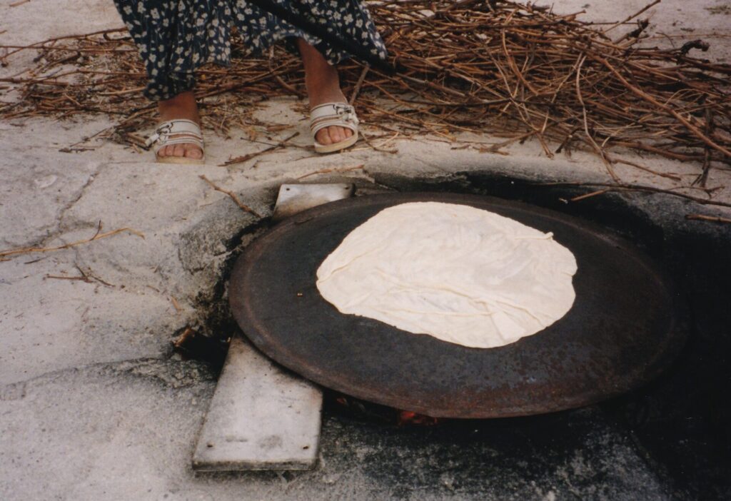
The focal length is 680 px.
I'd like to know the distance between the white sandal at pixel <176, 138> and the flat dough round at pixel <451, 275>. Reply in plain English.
It comes to 712 mm.
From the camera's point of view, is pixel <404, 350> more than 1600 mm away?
no
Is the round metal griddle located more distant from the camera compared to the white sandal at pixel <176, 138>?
no
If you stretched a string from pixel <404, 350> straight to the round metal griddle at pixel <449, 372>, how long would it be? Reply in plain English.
Around 65 mm, point to point.
